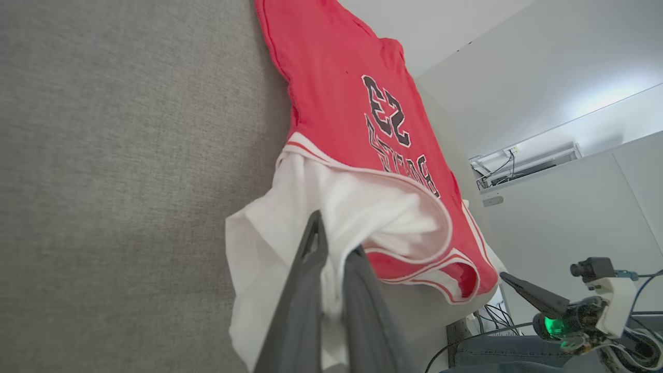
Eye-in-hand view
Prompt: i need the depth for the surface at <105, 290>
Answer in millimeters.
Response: Roughly 114 millimeters

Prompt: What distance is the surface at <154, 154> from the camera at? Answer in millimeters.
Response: Roughly 137 millimeters

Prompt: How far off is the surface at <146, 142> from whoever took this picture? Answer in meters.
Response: Roughly 0.136 meters

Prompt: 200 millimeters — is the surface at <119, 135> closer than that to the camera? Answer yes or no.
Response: Yes

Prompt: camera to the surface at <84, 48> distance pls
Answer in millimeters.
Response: Roughly 125 millimeters

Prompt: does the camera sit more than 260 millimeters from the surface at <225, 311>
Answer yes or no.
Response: No

